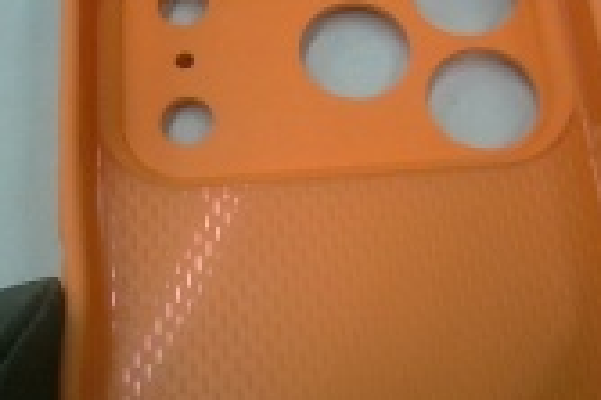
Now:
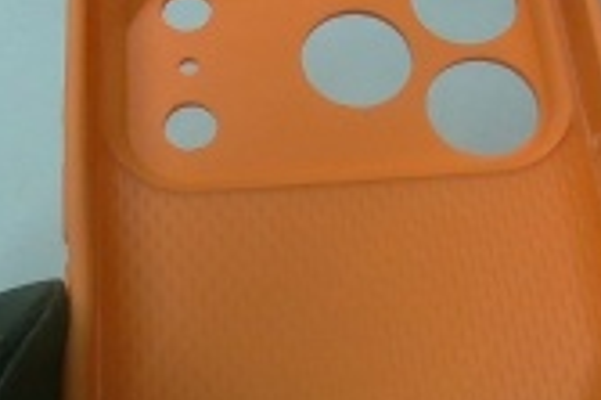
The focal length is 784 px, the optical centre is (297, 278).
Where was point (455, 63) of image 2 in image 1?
moved
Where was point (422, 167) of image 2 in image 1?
moved
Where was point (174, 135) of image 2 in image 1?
moved
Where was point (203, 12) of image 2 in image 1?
moved
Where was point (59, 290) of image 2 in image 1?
on the gripper
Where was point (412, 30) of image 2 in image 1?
moved
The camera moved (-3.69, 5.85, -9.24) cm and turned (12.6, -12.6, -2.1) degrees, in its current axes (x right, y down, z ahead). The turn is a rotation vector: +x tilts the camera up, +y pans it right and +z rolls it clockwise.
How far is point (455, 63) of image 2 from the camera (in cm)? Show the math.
Same point in image 1: it moved, so can't triangulate
Estimated depth ≈ 10.4 cm
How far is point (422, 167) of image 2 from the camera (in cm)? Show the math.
Same point in image 1: it moved, so can't triangulate
Estimated depth ≈ 10.0 cm
